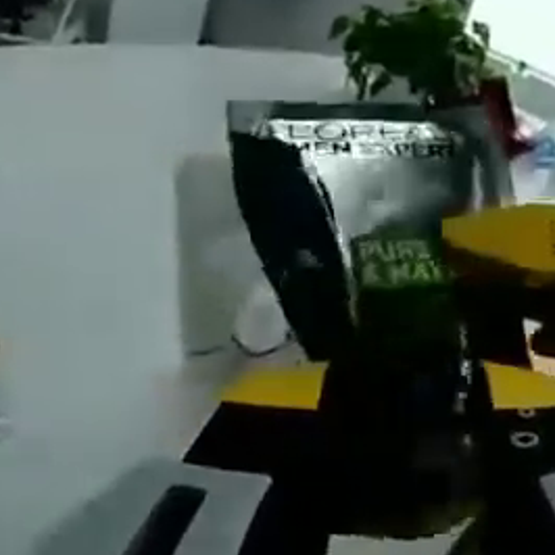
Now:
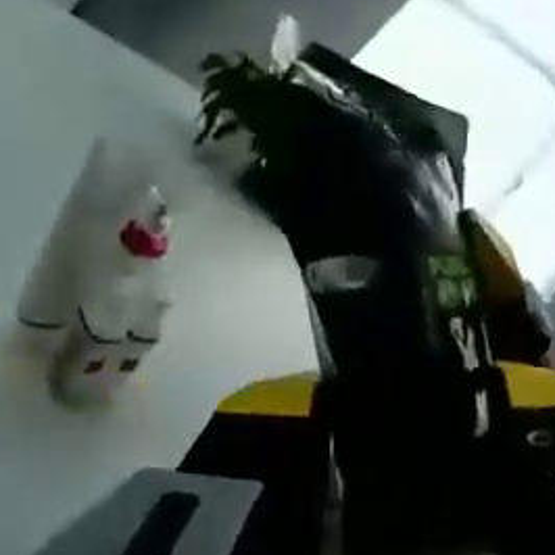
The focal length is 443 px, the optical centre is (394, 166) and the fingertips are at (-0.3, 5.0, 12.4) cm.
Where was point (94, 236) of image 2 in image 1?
[220, 256]
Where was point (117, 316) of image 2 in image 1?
[267, 325]
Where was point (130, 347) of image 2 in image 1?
[295, 350]
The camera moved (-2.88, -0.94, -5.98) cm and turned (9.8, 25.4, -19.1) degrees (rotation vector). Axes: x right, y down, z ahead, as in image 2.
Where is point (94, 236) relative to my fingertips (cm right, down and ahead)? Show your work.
Same point in image 1: (220, 256)
Lens distortion: too large to triangulate
Depth ≈ 22.9 cm
Right of the camera ≈ -18.7 cm
Down from the camera ≈ 4.4 cm
Offset = (right, down, depth) − fingertips = (-18.7, 4.4, 22.9) − (-0.3, 5.0, 12.4) = (-18.4, -0.6, 10.5) cm
Between the fingers? no
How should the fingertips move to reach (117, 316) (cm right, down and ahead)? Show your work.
Same point in image 1: (267, 325)
Lens distortion: too large to triangulate
Depth ≈ 22.1 cm
Right of the camera ≈ -16.9 cm
Down from the camera ≈ 9.1 cm
Offset = (right, down, depth) − fingertips = (-16.9, 9.1, 22.1) − (-0.3, 5.0, 12.4) = (-16.6, 4.1, 9.7) cm
Between the fingers? no
